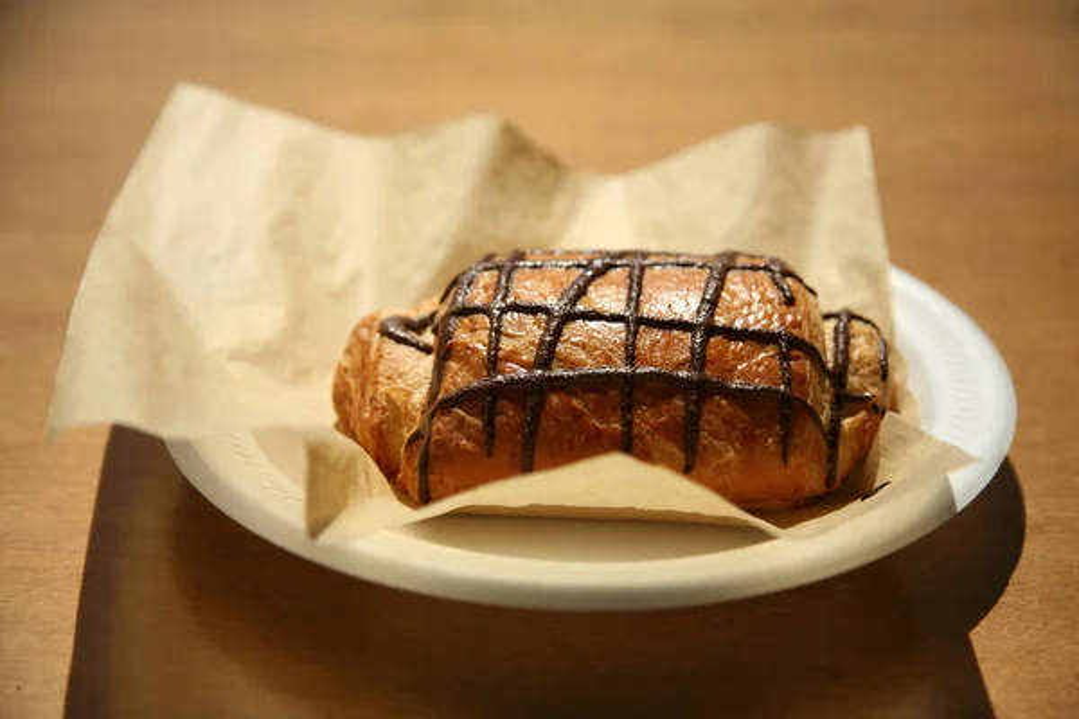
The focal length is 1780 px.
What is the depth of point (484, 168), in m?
0.553
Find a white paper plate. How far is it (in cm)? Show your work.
Location: (637, 550)
Endpoints: (220, 507), (1004, 450)
Size in the image = sqrt((1004 - 220)**2 + (507 - 450)**2) = 786 px
Actual size ~ 18.3 cm
Depth = focal length * actual size / size in the image = 1780 * 18.3 / 786 = 41.4 cm
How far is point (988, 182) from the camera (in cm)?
63.2
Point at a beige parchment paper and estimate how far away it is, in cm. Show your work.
Location: (387, 236)
Endpoints: (78, 293), (883, 279)
Size in the image = sqrt((883 - 78)**2 + (293 - 279)**2) = 805 px
Actual size ~ 23.8 cm
Depth = focal length * actual size / size in the image = 1780 * 23.8 / 805 = 52.6 cm
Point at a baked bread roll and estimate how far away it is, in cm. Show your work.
Location: (619, 374)
Endpoints: (338, 374), (883, 374)
Size in the image = 883 - 338 = 545 px
Actual size ~ 13.3 cm
Depth = focal length * actual size / size in the image = 1780 * 13.3 / 545 = 43.4 cm
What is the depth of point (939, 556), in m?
0.441
